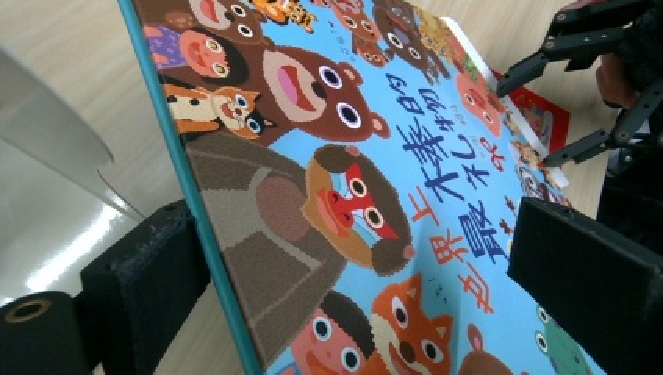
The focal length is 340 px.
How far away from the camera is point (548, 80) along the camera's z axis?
1.086 feet

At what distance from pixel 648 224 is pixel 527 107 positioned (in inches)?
8.56

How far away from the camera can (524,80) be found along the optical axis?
10.21 inches

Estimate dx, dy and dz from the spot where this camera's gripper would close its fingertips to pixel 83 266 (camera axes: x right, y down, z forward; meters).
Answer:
(-0.146, 0.036, 0.072)

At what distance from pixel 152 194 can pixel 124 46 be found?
0.390ft

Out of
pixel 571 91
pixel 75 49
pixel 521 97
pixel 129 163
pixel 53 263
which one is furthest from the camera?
pixel 571 91

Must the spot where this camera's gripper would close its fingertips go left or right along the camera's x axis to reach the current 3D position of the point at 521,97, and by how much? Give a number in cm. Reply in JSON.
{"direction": "right", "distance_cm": 16.2}

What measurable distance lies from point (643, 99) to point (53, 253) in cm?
37.0

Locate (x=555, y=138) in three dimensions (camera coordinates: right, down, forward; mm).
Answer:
(199, -44, 298)

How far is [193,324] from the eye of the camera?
190 mm

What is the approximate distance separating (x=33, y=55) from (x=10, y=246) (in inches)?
5.14

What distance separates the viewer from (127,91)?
0.232m

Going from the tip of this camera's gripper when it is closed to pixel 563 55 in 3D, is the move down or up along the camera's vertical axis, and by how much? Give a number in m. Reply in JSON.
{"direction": "up", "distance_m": 0.105}

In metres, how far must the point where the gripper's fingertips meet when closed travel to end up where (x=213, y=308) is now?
0.129

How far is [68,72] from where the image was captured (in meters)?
0.227

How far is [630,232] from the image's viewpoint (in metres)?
0.380

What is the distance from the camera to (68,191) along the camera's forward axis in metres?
0.198

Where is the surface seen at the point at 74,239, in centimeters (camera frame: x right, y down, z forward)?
(-14.5, 2.9, 18.9)

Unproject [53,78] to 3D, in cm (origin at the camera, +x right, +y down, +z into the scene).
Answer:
(-18.4, -7.2, 22.3)

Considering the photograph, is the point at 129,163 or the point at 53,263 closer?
the point at 53,263

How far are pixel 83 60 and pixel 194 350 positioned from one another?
20.8 centimetres

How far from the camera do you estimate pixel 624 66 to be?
0.259 meters

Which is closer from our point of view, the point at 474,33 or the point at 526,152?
the point at 526,152

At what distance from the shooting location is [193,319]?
19.0 cm

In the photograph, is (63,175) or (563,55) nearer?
(63,175)

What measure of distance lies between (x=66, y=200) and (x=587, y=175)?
399mm

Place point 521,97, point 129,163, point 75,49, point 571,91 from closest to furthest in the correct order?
point 129,163, point 75,49, point 521,97, point 571,91
